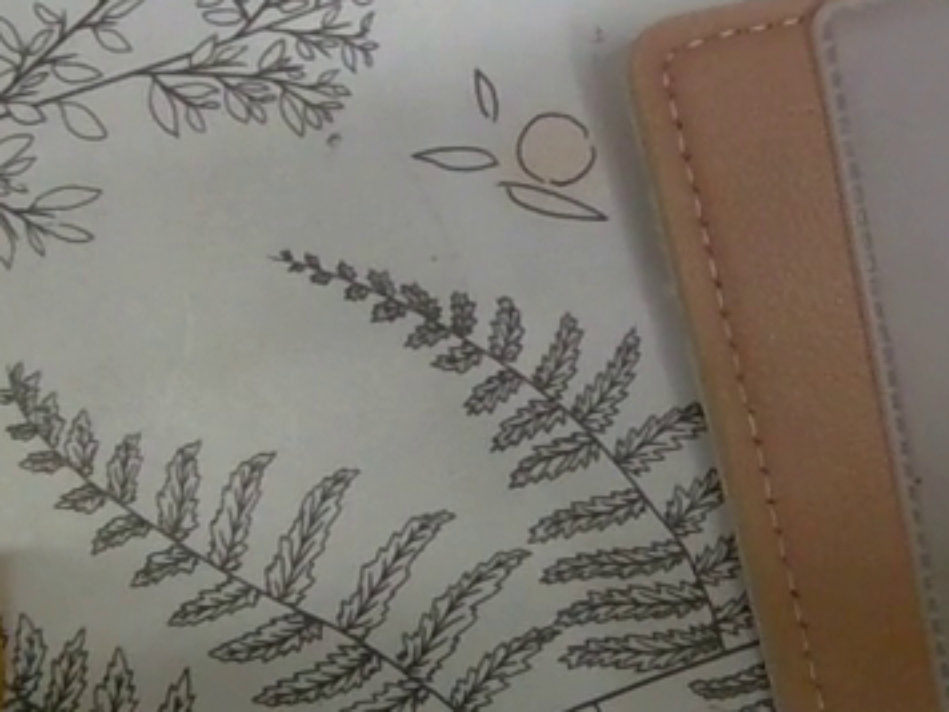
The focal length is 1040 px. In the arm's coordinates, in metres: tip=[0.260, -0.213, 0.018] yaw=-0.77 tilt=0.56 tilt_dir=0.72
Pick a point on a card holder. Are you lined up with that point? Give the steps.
Card holder: pixel (771, 377)
Going straight down, the gripper lands at: (508, 612)
Gap right in the picture ≈ 0.024 m
Gap up in the picture ≈ 0.022 m
Picture right, in the arm's axes = (cos(yaw), sin(yaw)) = (cos(-0.77), sin(-0.77)) = (0.718, -0.696)
Picture up, in the arm's axes = (-sin(yaw), cos(yaw)) = (0.696, 0.718)
Move = gap right · picture right + gap up · picture up = 0.024 · (0.718, -0.696) + 0.022 · (0.696, 0.718) = (0.033, -0.001) m
New position = tip + move = (0.260, -0.213) + (0.033, -0.001) = (0.293, -0.214) m
Length of the move = √(0.033² + (-0.001)²) = 0.033 m
Lined up (within 0.02 m)? 0.033 ≥ 0.02, so no
